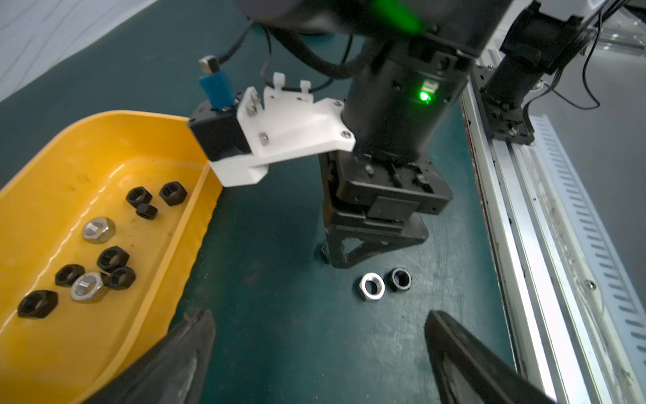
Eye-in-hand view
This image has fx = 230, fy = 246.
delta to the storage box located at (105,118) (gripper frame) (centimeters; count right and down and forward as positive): (-23.7, -4.6, 19.7)
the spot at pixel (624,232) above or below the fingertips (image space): above
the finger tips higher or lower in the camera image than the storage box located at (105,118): lower
